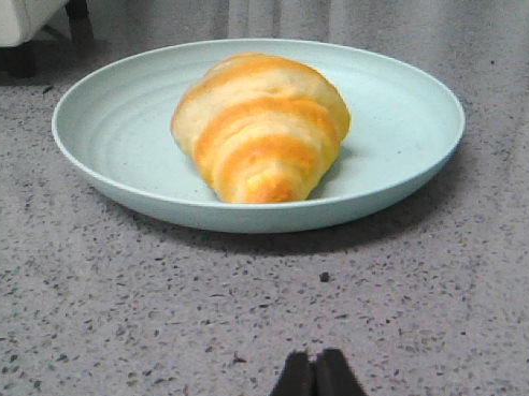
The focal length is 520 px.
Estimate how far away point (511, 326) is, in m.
0.186
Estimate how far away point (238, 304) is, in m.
0.191
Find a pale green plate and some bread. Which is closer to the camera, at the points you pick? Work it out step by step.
Pale green plate: at (110, 120), depth ≈ 28.2 cm
Bread: at (260, 126), depth ≈ 21.9 cm
Comparison: 21.9 < 28.2
Answer: bread
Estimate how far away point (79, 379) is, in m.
0.163
